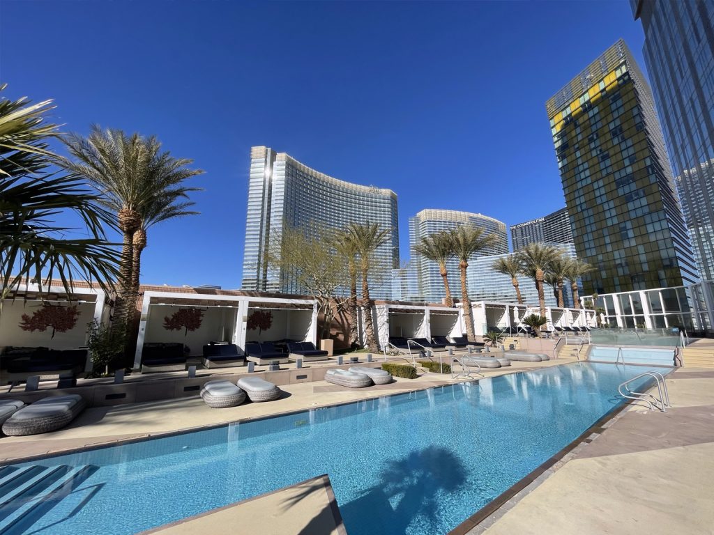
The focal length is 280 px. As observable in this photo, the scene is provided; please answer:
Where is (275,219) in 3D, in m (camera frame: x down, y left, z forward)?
(-7.89, 13.23, 46.22)

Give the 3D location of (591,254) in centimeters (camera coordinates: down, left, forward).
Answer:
(-260, -4729, 5719)

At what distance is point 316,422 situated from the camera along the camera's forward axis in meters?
6.66

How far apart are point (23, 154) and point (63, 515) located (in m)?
4.44

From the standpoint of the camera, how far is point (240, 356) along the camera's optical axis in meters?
11.9

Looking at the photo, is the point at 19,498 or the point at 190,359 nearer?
the point at 19,498

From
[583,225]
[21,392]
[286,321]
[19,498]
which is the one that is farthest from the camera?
[583,225]

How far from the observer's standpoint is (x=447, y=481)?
14.0ft

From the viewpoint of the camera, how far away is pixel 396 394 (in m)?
8.89

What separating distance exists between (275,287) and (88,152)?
13.9 meters

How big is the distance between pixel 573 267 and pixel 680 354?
24412 millimetres

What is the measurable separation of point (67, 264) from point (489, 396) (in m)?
10.5

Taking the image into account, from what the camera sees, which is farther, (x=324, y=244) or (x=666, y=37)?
(x=666, y=37)

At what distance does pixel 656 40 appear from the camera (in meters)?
33.4

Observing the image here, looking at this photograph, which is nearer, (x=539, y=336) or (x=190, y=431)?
(x=190, y=431)

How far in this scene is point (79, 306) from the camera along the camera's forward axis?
1223 cm

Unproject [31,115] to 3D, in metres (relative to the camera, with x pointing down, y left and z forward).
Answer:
(-1.49, 3.17, 2.77)

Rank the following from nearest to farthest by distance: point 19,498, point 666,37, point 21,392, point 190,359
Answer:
point 19,498, point 21,392, point 190,359, point 666,37

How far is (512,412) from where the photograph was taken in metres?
7.48

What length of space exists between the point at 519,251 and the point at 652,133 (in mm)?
51516

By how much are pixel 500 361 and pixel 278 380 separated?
11.5m

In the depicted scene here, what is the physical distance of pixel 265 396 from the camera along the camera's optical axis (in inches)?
311

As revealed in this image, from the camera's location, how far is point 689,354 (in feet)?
47.1
